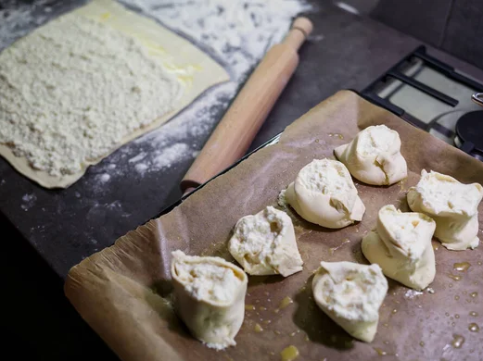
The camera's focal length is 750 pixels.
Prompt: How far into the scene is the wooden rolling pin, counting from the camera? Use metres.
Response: I'd say 0.987 meters.

